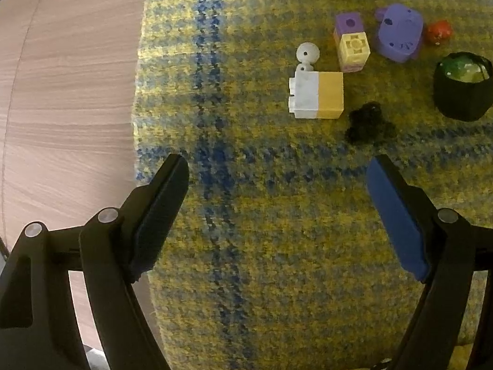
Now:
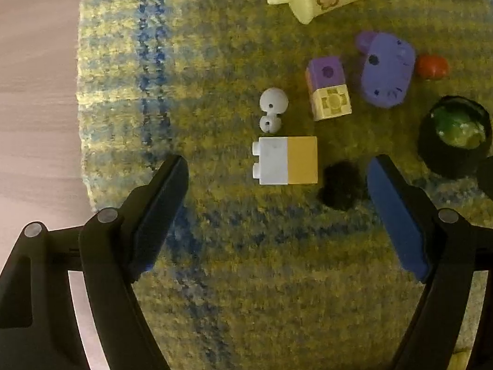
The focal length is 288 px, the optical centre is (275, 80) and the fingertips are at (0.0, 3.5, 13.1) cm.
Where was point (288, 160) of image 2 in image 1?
[318, 92]
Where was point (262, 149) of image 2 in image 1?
[297, 82]
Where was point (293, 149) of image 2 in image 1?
[323, 83]
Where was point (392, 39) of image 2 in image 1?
[403, 8]
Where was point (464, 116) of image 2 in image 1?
[467, 59]
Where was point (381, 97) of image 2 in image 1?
[396, 49]
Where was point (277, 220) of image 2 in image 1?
[307, 157]
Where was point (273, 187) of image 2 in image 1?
[305, 125]
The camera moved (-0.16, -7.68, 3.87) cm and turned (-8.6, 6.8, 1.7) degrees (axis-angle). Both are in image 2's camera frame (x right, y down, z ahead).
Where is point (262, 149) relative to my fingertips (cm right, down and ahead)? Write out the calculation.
In image 1: (297, 82)
Lens distortion: small
With the camera's turn undone = (297, 82) rotated by (8.6, -6.8, -1.7) degrees = (262, 38)
Parallax in y = 38 − 149 = -111 px
Pixels from centre = 38 − 80 = -42 px
Depth = (focal length × move down − pixels from centre × move ahead) / parallax = (288 × (-7.68) − (-42) × 3.87) / (-111) = (-2211.84 − (-162.54)) / (-111) = -2049.3 / (-111) = 18.5 cm
Right of the camera ≈ -0.9 cm
Down from the camera ≈ 4.6 cm
Offset = (right, down, depth) − fingertips = (-0.9, 4.6, 18.5) − (0.0, 3.5, 13.1) = (-0.9, 1.1, 5.4) cm
Would the fingertips close on that exact spot? no
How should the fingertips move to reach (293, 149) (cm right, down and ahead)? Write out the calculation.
In image 1: (323, 83)
Lens distortion: small
With the camera's turn undone = (323, 83) rotated by (8.6, -6.8, -1.7) degrees = (288, 39)
Parallax in y = 39 − 149 = -110 px
Pixels from centre = 39 − 80 = -41 px
Depth = (focal length × move down − pixels from centre × move ahead) / parallax = (288 × (-7.68) − (-41) × 3.87) / (-110) = (-2211.84 − (-158.67)) / (-110) = -2053.17 / (-110) = 18.7 cm
Right of the camera = (x − centre x) × depth / focal length = (293 − 275) × 18.7 / 288 = 1.2 cm
Down from the camera = (y − centre y) × depth / focal length = (149 − 80) × 18.7 / 288 = 4.5 cm
Offset = (right, down, depth) − fingertips = (1.2, 4.5, 18.7) − (0.0, 3.5, 13.1) = (1.2, 1.0, 5.6) cm
Would the fingertips close on that exact spot? no
